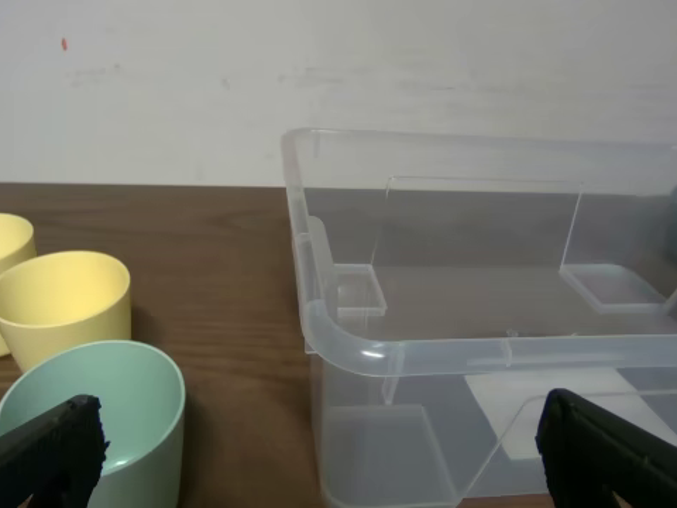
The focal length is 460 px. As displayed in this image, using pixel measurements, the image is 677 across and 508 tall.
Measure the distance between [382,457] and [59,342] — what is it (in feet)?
0.623

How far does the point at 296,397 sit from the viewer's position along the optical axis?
0.306m

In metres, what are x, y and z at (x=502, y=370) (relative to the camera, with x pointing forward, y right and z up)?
(0.173, 0.061, -0.043)

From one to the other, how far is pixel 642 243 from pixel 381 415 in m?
0.397

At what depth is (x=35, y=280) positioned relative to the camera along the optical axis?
0.296 metres

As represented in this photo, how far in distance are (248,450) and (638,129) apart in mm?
627

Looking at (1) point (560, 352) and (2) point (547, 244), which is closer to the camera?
(1) point (560, 352)

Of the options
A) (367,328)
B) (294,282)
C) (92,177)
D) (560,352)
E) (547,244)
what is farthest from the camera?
(92,177)

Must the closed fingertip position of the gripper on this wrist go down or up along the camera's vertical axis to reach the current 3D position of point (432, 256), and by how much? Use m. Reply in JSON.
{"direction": "up", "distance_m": 0.032}

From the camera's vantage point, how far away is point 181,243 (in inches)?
18.00

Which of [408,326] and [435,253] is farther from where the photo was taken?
[435,253]

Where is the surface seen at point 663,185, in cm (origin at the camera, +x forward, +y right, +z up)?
(43.9, 30.0, 6.3)

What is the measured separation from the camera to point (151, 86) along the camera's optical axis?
0.510 m

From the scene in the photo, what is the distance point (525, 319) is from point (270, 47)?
0.386m

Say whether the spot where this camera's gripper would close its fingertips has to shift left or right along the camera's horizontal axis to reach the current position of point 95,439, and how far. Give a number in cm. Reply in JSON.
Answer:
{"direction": "left", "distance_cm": 4.3}

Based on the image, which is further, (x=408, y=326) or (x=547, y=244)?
(x=547, y=244)

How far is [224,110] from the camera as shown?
21.04 inches

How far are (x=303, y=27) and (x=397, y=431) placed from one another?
17.65 inches

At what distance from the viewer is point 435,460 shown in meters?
0.219

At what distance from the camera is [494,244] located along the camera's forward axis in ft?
1.489

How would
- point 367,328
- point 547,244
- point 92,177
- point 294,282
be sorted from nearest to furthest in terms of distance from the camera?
1. point 367,328
2. point 294,282
3. point 547,244
4. point 92,177

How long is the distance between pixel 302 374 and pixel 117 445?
12.6 centimetres

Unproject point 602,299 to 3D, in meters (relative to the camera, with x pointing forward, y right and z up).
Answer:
(0.439, 0.245, -0.043)

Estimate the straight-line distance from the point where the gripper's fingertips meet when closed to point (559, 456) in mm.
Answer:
50

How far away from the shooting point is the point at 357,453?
0.689ft

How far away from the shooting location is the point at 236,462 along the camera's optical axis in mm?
259

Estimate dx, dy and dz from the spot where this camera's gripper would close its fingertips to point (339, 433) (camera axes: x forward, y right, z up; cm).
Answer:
(11.2, 0.7, -4.8)
